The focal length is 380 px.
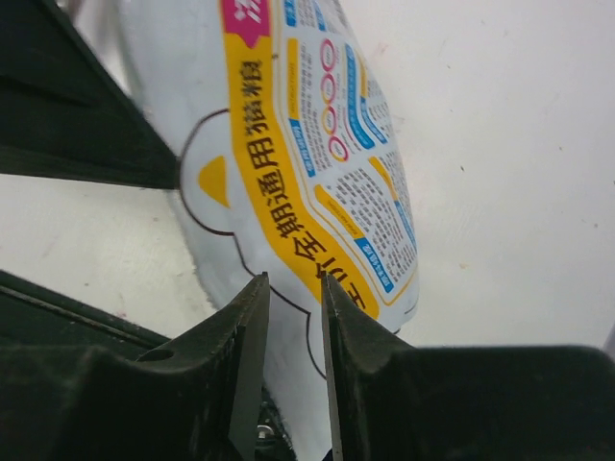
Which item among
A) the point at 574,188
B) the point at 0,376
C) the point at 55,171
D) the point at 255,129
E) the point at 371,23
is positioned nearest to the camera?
the point at 0,376

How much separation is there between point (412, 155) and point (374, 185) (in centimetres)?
20.7

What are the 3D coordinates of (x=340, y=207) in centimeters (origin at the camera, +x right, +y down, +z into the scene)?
(1.7, -1.3, 20.7)

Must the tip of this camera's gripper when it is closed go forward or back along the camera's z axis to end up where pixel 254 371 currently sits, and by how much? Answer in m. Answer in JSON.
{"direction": "back", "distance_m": 0.042}

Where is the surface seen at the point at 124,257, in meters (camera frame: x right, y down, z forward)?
(-0.204, 0.028, 0.411)

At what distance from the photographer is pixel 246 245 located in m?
0.167

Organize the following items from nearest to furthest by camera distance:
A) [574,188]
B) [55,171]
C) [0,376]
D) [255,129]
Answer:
[0,376] → [55,171] → [255,129] → [574,188]

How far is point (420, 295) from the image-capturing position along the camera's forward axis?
17.24 inches

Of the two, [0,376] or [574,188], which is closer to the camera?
[0,376]

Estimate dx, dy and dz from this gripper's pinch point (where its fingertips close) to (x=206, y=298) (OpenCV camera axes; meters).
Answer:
(-0.110, 0.054, 0.273)

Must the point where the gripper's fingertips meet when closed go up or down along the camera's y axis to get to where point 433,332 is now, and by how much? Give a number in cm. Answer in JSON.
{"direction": "down", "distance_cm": 9.8}

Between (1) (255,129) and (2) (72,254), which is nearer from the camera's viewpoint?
(1) (255,129)

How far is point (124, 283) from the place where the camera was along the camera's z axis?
414 mm

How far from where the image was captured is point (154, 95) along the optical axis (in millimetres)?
138

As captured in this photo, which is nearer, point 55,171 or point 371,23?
point 55,171

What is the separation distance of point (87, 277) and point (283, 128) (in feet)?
1.105

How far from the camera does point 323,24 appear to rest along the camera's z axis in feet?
0.713

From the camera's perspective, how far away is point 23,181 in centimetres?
39.7

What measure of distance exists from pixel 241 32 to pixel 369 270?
13.3cm

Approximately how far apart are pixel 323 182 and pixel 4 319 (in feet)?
1.372

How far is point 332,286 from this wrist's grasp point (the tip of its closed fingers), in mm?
26

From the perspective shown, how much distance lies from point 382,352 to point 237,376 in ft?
0.111

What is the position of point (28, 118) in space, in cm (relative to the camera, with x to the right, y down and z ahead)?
(-8.4, -3.4, 11.1)

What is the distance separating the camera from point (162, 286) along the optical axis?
16.41 inches

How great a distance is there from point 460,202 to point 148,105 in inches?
14.70

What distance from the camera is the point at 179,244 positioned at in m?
0.414

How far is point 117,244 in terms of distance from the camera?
409 millimetres
